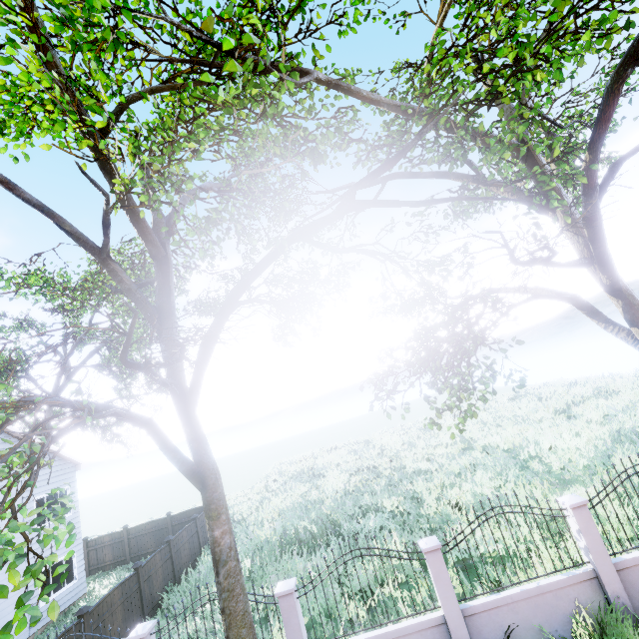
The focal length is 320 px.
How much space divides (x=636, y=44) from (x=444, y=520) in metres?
14.5

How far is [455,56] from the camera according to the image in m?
4.03

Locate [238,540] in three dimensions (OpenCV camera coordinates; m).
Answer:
(-4.06, 11.02, 15.92)

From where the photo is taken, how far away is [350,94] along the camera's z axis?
7.37 metres

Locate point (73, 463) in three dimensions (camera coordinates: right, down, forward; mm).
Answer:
(-13240, 7761, 17188)

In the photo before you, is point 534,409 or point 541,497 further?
point 534,409

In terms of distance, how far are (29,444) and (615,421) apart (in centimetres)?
2464

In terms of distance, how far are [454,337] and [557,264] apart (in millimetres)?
2945

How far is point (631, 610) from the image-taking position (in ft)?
21.1

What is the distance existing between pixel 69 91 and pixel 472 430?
2886 centimetres

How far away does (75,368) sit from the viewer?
30734 mm

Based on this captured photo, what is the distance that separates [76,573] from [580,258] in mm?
24080

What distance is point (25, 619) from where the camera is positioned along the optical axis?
269 centimetres

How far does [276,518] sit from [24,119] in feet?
65.2

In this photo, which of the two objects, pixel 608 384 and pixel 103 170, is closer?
pixel 103 170

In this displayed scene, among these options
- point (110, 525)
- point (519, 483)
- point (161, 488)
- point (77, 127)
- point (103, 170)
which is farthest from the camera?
point (161, 488)

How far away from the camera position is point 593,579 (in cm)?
669

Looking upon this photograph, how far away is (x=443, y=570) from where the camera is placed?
6.79 m

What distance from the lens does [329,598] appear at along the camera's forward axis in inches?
381

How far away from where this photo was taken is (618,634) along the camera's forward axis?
6.29 metres

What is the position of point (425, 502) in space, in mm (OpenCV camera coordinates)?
(4670, 8046, 14031)

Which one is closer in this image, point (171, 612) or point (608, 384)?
point (171, 612)

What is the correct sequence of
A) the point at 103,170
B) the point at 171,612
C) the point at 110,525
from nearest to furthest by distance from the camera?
the point at 103,170 → the point at 171,612 → the point at 110,525
